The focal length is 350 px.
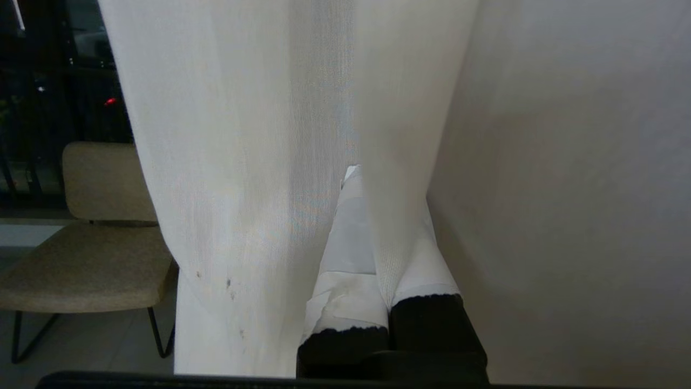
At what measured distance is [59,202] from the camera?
193.1cm

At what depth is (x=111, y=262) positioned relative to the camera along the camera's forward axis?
59.36 inches

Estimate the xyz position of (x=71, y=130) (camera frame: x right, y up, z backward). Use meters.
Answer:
(-1.422, 0.353, -1.747)

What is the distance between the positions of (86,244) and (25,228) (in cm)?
67.0

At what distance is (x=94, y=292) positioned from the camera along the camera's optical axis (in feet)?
4.423

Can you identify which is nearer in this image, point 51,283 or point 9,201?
point 51,283

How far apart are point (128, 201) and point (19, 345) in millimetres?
759

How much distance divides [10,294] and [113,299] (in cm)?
35.8

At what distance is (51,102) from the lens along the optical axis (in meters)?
1.668

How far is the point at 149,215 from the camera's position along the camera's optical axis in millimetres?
1749

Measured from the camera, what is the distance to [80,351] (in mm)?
1528

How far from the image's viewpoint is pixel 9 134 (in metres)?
1.723

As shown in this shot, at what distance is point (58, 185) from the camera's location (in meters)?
1.886

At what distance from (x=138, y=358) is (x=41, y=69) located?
1.416m

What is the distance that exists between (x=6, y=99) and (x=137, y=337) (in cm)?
131.1

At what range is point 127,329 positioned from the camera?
1651 millimetres

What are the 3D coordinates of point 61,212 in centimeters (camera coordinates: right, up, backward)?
(-161.2, -7.6, -191.4)

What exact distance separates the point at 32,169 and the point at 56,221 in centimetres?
29.9

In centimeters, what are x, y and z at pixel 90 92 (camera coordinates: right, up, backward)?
(-126.6, 52.3, -167.1)
